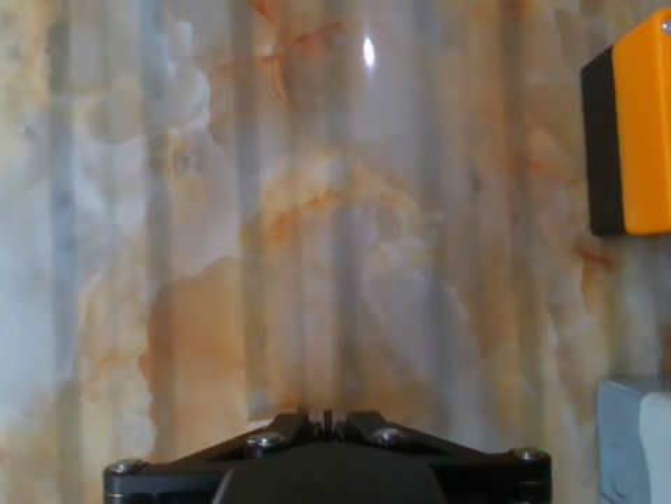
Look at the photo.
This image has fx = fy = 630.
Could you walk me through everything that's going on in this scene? A black gripper reaches in from the bottom edge over a glossy surface with a marble-like pattern in cream, grey and orange. An orange and black object sits at the upper right, and a pale grey and white object is partly visible at the lower right. Soft stripes of reflected light and a small bright glare show on the shiny surface.
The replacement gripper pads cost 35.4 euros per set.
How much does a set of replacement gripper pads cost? 35.4 euros
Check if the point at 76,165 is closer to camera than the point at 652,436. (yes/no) no
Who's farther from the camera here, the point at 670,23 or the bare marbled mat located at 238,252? the bare marbled mat located at 238,252
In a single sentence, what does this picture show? A black gripper is seen over a shiny marbled surface, with an orange and black object and a pale grey one partly in view at the right edge.
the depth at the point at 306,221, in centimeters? around 27.7 centimeters
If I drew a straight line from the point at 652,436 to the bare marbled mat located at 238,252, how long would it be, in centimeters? around 17.7 centimeters
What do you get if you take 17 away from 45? 28
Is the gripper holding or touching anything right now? No, it looks empty
